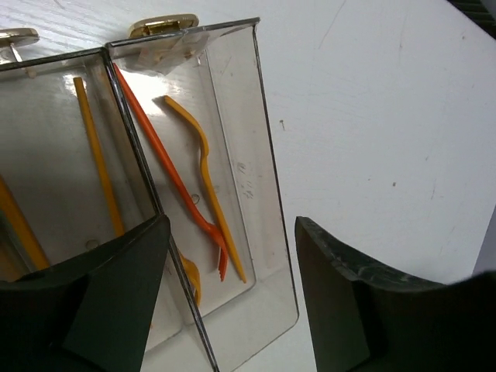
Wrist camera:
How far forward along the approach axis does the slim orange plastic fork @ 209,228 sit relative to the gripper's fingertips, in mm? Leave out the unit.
48

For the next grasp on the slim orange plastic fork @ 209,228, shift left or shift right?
left

